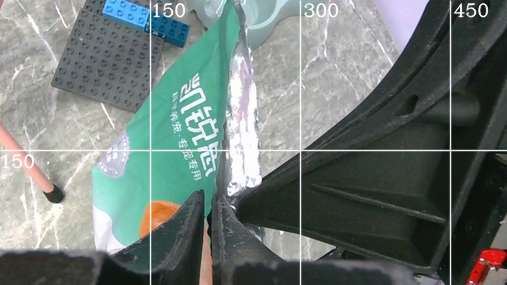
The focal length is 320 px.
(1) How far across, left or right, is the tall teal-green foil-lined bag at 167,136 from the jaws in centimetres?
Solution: left: 2.7cm
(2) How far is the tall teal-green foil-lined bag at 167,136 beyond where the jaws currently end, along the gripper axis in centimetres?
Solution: roughly 5.2cm
